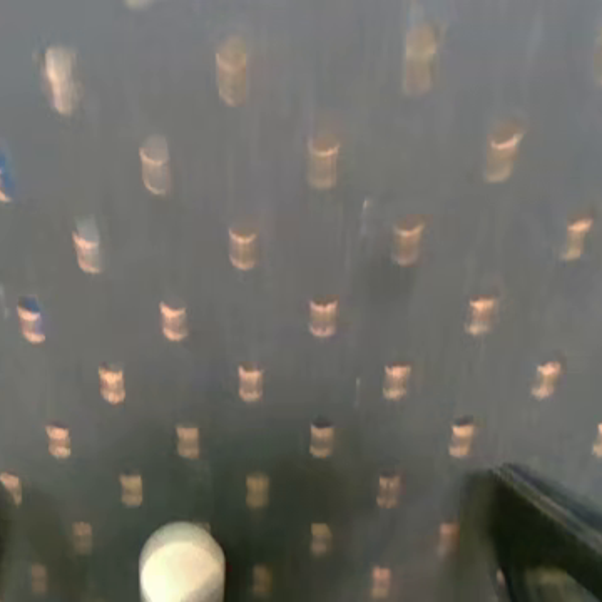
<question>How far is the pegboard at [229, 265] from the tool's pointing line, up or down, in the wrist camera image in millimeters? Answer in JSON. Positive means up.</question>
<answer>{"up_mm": 39}</answer>
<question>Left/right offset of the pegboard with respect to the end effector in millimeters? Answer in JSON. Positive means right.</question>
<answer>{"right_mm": -2}</answer>
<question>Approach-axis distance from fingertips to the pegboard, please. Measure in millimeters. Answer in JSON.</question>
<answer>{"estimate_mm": 15}</answer>
